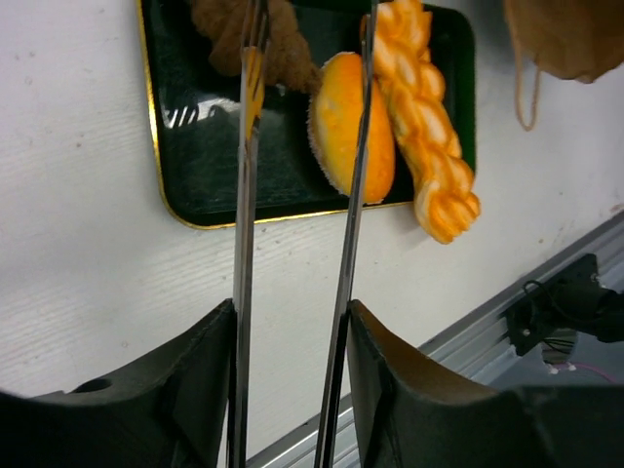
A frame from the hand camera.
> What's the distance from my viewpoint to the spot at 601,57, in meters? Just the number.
0.358
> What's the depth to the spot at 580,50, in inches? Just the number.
14.1
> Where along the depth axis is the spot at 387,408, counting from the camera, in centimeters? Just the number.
7.7
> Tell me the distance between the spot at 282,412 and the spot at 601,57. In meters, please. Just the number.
0.450
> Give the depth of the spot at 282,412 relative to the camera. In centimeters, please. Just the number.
34.8
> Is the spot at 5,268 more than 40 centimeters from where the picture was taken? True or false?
false
